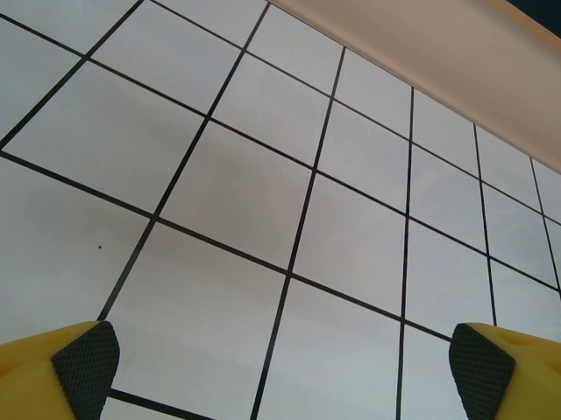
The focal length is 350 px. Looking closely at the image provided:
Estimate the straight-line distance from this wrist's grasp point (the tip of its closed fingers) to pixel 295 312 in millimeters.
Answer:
146

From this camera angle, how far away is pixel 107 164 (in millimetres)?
230

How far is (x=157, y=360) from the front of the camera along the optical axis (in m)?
0.19

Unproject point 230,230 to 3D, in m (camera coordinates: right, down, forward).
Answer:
(-0.034, 0.013, 0.244)

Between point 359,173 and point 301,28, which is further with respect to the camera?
point 301,28

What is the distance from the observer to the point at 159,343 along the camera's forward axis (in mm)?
195

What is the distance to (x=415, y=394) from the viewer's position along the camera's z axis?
0.798 feet

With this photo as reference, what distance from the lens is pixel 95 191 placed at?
21.9cm

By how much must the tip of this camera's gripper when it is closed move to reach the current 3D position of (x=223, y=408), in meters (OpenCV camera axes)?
(-0.033, 0.076, 0.099)

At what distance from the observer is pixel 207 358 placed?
0.20 m

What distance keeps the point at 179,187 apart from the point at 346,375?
17.1cm

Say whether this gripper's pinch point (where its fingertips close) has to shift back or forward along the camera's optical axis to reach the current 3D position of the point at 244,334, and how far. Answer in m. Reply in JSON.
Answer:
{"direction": "forward", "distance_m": 0.122}

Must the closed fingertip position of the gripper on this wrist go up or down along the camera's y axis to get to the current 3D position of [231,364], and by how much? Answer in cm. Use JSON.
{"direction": "down", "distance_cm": 5.6}

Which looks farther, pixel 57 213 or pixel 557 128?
pixel 557 128

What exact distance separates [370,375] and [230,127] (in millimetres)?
215

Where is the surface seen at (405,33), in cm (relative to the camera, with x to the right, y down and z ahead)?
(15.2, -21.5, 41.4)

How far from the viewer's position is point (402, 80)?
1.399ft

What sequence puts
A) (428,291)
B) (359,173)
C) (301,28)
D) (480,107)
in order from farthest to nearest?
(480,107) → (301,28) → (359,173) → (428,291)

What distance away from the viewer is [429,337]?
270 millimetres

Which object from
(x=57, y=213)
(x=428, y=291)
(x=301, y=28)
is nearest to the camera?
(x=57, y=213)

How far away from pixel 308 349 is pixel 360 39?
14.51 inches

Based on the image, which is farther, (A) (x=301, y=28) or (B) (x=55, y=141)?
(A) (x=301, y=28)

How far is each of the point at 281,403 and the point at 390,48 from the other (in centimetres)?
40.9

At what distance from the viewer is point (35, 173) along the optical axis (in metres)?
0.21

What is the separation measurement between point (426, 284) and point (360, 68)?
25.4 cm

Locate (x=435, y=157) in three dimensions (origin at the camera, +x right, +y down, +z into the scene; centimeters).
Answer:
(17.3, -6.1, 38.2)

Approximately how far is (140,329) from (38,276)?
0.06m
